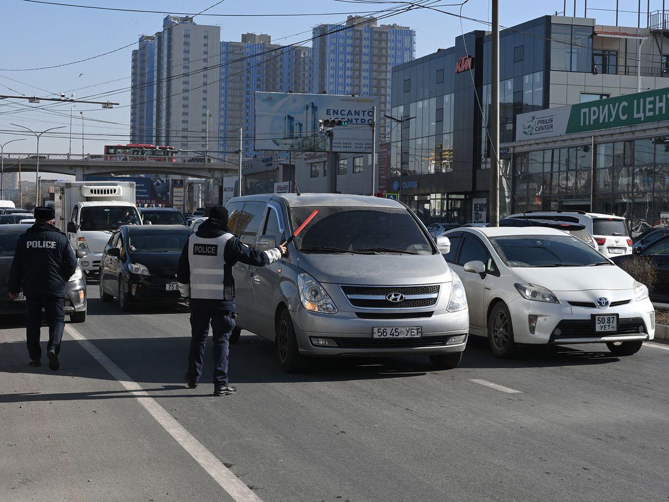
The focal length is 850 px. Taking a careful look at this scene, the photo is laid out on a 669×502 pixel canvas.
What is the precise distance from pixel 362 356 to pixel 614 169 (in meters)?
34.5

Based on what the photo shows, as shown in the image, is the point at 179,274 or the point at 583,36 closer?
the point at 179,274

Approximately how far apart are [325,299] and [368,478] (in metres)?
3.36

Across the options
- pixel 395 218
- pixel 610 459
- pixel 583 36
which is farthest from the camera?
pixel 583 36

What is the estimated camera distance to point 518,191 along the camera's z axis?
4875 cm

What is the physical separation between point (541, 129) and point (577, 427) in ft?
131

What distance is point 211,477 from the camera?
17.7 ft

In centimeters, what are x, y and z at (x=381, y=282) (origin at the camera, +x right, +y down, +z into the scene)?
(47, 32, 857)

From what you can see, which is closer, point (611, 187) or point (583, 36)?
point (611, 187)

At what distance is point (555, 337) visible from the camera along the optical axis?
9758 mm

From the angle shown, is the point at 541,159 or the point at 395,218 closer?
the point at 395,218

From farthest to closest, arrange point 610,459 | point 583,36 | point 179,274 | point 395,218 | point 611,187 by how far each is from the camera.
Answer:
point 583,36, point 611,187, point 395,218, point 179,274, point 610,459

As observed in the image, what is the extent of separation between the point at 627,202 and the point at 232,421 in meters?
35.9

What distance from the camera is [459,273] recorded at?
11.5 metres

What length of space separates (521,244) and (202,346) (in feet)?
16.1

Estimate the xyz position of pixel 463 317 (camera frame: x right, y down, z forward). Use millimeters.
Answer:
(1340, 688, 8899)

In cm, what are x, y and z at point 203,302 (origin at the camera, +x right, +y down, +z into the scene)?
(-122, 48, 797)

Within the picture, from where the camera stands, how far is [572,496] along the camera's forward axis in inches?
199

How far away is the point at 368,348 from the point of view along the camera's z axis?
28.0 feet

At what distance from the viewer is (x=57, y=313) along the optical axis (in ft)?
30.5

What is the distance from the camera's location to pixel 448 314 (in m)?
8.78

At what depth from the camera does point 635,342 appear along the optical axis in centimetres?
1041

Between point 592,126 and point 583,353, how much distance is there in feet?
105
